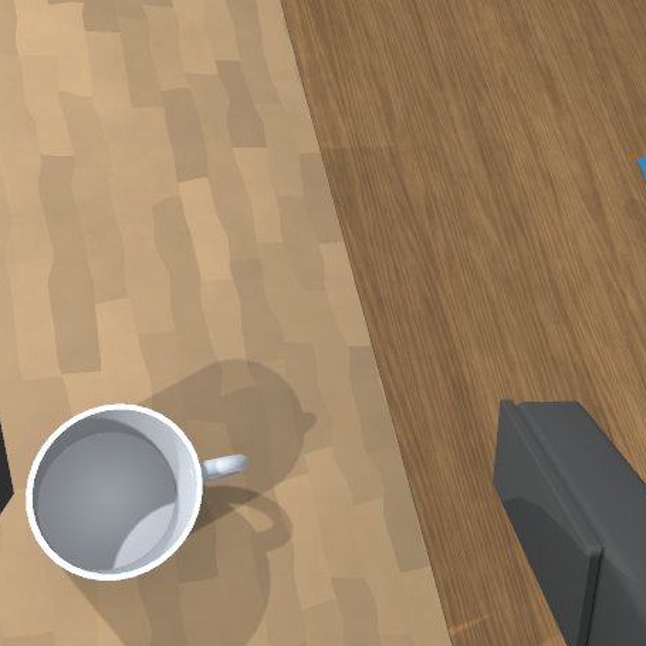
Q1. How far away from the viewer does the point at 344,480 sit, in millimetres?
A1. 492 millimetres

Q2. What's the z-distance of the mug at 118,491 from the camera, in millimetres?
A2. 433 millimetres

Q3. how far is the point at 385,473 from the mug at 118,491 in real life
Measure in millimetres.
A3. 192 millimetres

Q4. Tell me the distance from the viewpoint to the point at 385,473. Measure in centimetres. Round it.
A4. 51 centimetres

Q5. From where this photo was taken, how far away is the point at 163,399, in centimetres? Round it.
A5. 46 centimetres

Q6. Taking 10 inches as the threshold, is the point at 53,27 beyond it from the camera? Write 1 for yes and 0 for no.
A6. 1

